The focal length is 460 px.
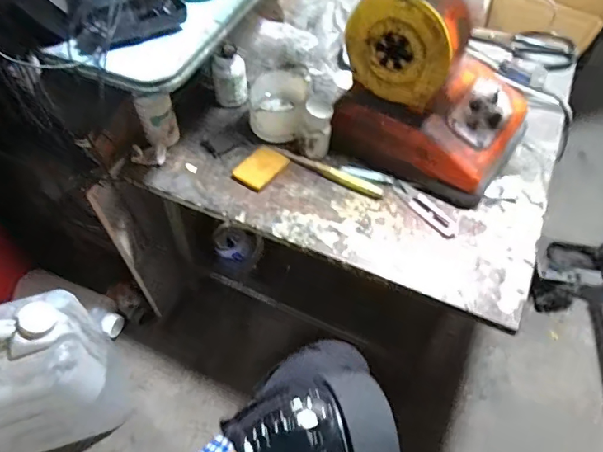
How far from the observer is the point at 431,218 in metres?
0.61

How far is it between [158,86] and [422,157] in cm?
33.2

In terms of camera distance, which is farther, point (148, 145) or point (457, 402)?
point (457, 402)

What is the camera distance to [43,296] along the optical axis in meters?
0.64

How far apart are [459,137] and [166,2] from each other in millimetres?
383

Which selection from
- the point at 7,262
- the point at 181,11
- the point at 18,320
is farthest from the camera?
the point at 7,262

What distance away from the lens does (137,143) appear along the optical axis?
64.2 cm

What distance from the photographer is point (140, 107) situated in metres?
0.61

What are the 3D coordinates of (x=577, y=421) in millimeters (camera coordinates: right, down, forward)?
(471, 337, 832)

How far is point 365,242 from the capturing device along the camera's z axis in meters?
0.59

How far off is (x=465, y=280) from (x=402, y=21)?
0.30m

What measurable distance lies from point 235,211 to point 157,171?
0.450 ft

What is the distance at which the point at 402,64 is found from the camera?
1.826 feet

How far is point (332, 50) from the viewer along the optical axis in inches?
30.07

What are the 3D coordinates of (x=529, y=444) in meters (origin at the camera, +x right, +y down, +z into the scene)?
(0.383, 0.369, 0.813)

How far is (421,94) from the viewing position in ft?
1.84

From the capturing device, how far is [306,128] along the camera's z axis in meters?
0.64

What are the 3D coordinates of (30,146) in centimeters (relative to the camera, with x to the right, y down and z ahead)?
(-45.8, -13.5, 74.3)

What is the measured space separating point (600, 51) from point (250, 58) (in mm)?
1030

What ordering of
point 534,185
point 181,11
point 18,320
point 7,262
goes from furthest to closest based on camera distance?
point 7,262, point 534,185, point 18,320, point 181,11

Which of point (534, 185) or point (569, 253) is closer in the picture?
point (534, 185)

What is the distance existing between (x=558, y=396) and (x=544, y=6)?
2.265ft

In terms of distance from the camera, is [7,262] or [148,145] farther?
[7,262]
